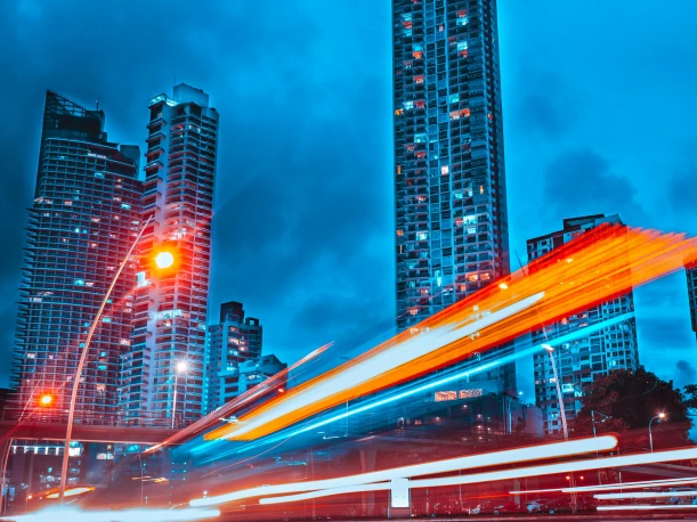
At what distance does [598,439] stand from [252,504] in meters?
31.0

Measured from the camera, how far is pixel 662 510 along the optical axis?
35.8 meters

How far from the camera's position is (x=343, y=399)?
66.5 meters

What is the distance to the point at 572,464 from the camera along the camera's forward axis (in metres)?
35.8

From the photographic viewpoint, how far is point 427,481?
130 feet

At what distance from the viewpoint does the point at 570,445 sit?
110ft

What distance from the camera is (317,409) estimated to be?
5963 cm

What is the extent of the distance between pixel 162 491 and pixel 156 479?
3.38 m

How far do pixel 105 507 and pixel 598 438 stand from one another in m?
45.4

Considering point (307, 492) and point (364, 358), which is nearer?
point (307, 492)

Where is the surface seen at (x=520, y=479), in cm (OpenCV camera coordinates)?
(1820, 2310, 7876)

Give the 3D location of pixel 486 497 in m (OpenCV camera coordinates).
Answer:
(13.81, 23.70, 74.66)

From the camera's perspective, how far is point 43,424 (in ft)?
250

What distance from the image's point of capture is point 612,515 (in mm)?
33187

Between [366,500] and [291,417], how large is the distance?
1012 inches

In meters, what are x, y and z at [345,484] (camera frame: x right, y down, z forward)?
(-0.20, 13.49, 45.20)

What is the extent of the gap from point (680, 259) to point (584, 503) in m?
18.9

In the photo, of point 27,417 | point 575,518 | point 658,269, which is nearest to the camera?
point 575,518

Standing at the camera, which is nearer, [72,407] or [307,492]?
[72,407]

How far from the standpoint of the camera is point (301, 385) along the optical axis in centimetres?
5797

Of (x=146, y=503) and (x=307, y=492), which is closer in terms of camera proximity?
(x=307, y=492)

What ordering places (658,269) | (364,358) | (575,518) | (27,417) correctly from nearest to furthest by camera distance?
(575,518) < (658,269) < (364,358) < (27,417)

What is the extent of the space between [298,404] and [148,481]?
78.6 ft
